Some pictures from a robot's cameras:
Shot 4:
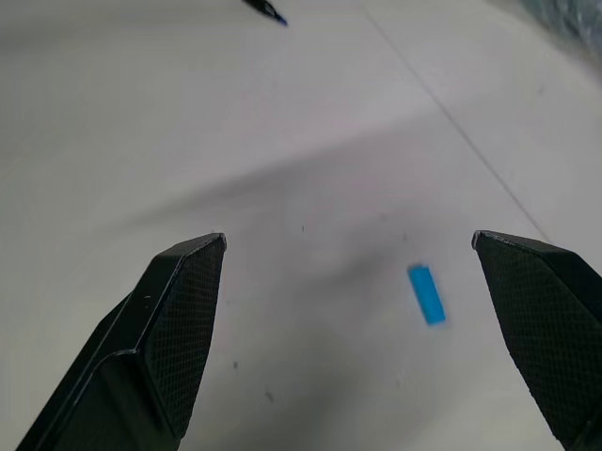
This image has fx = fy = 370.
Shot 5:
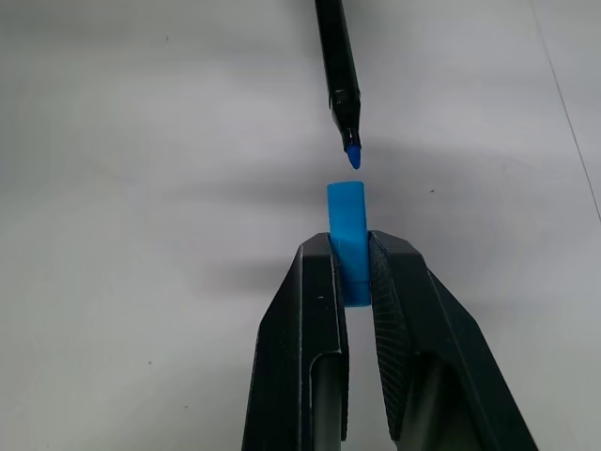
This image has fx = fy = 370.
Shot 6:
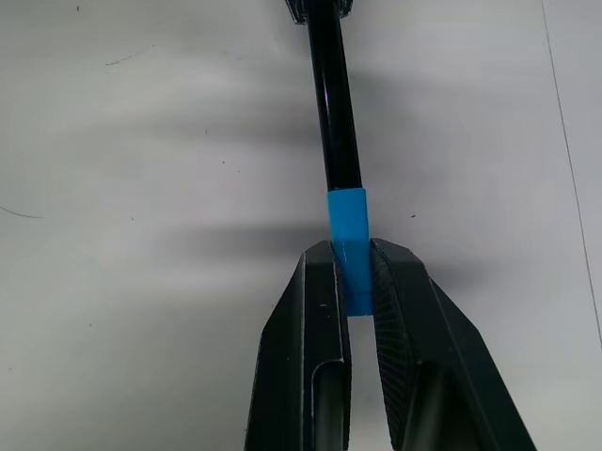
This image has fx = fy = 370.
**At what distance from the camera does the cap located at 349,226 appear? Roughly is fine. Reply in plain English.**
From where the picture was taken, the cap located at 349,226 is about 9 centimeters away.

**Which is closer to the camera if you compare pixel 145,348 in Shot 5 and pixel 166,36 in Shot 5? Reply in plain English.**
Of pixel 145,348 in Shot 5 and pixel 166,36 in Shot 5, the one in front from the camera's view is pixel 145,348 in Shot 5.

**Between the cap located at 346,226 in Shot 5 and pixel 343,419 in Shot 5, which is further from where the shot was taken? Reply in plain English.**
Of the two, pixel 343,419 in Shot 5 and the cap located at 346,226 in Shot 5, the farther is the cap located at 346,226 in Shot 5.

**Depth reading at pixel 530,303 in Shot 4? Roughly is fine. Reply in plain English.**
Looking through the camera, pixel 530,303 in Shot 4 is about 8 centimeters away.

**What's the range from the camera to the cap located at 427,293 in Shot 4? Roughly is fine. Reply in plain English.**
The camera sees the cap located at 427,293 in Shot 4 at a depth of 20 centimeters.

